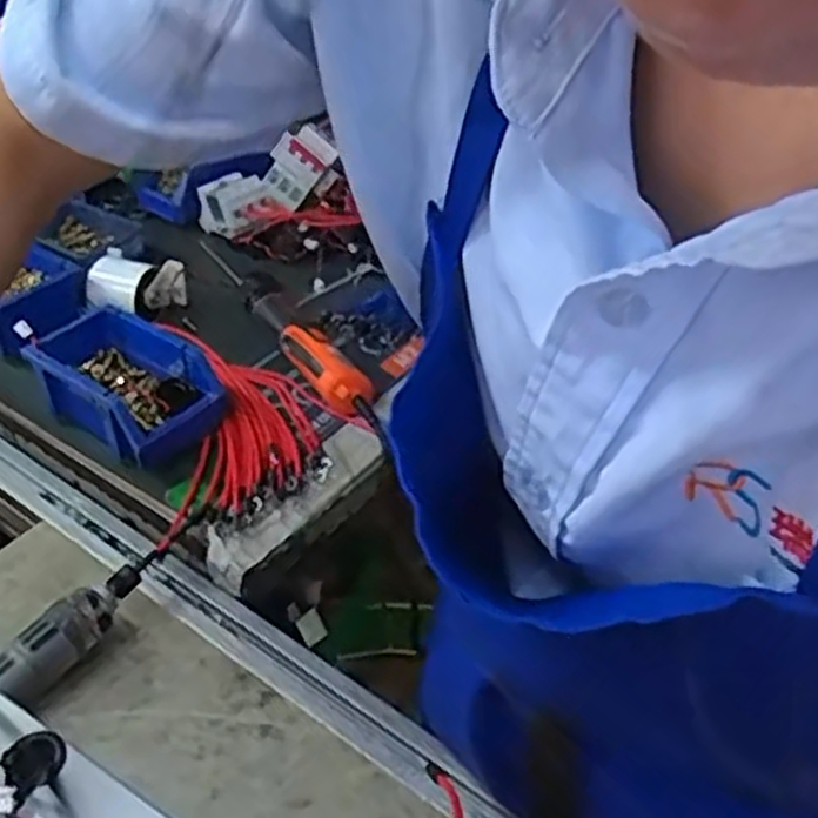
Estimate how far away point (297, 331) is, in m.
0.886
